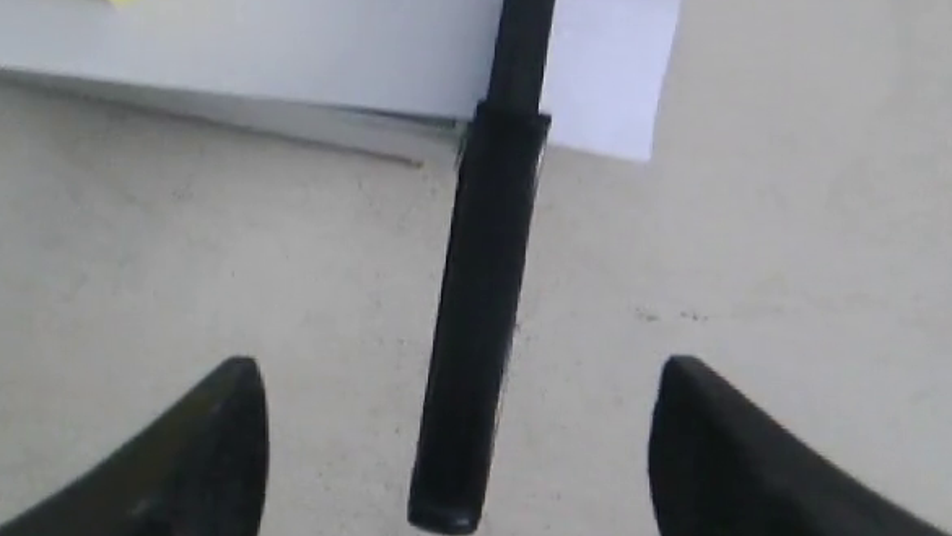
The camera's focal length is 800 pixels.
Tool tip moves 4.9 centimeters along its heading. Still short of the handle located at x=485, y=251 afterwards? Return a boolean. True
